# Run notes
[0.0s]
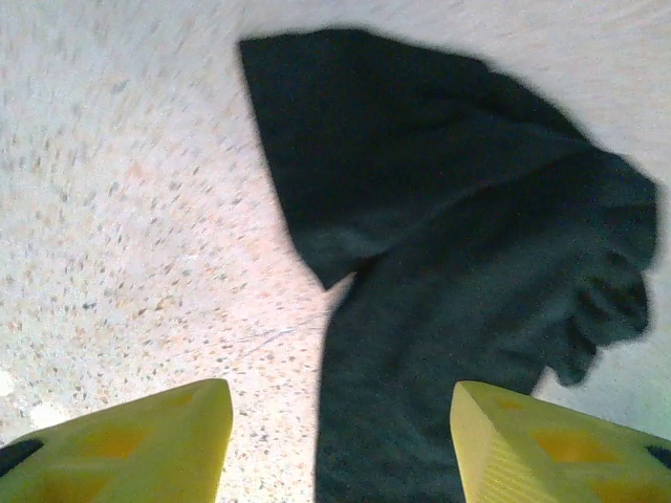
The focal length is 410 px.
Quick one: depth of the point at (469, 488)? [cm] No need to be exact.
Looks like 8 cm.

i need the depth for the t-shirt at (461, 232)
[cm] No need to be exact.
It's roughly 24 cm from the lens.

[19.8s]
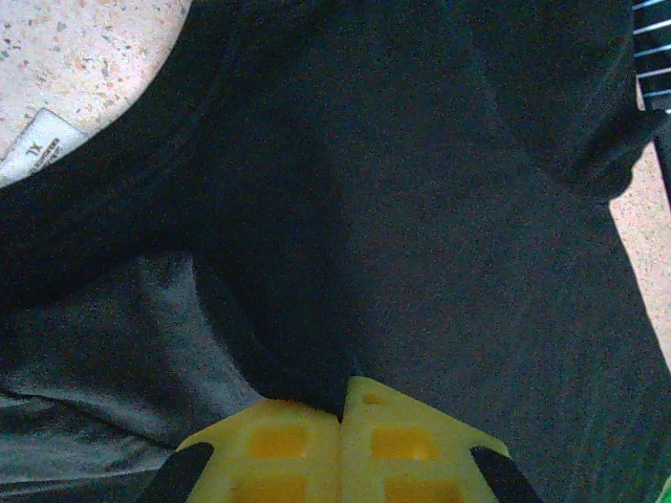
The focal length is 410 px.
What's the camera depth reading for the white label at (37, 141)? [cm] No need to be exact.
It's roughly 16 cm from the lens.

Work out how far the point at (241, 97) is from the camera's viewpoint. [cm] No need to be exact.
Somewhere near 19 cm.

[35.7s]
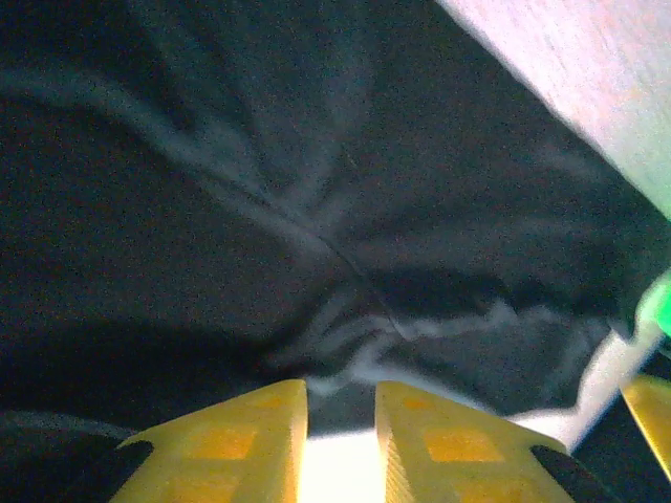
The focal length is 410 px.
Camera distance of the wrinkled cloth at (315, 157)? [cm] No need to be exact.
It's 16 cm away.

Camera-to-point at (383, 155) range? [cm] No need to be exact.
Approximately 18 cm.

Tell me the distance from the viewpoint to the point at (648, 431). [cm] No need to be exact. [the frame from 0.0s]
That's 41 cm.

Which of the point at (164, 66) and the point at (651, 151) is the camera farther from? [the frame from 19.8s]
The point at (651, 151).

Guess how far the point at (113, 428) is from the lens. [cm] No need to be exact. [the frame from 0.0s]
It's about 7 cm away.

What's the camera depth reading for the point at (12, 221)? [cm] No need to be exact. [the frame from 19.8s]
Depth: 15 cm.

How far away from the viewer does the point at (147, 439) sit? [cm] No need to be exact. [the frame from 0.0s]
Around 7 cm.

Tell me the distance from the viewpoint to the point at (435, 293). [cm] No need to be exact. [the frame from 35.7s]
Roughly 24 cm.

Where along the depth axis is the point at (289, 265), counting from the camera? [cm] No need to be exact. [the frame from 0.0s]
26 cm.

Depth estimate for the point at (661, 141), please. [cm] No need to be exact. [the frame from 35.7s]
That's 31 cm.

